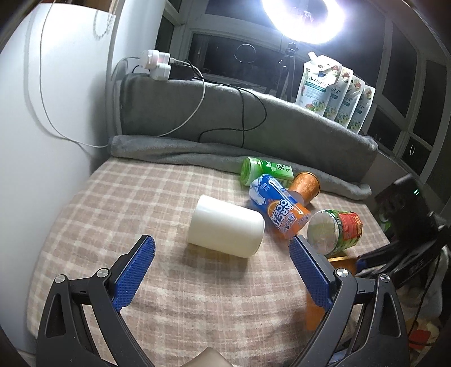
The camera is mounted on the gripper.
Suppose I flip the picture like a mirror. Where does the white cup @ x=221, y=226 land relative to the orange cup @ x=304, y=189: right or left?
Answer:
right
For an observer way out past the orange cup @ x=304, y=189 and the white cup @ x=221, y=226, facing the camera, which would be the background object, the white cup @ x=221, y=226 or the orange cup @ x=304, y=189?
Answer:
the white cup
With only the camera's flash lighting them and equally reflective surfaces, which should I tell someone will look dimmer, the orange cup @ x=304, y=189 or the white cup @ x=221, y=226?
Answer:
the orange cup
Is a leftward sweep from the image centre the one that risks meeting the orange cup @ x=304, y=189?
Answer:
no
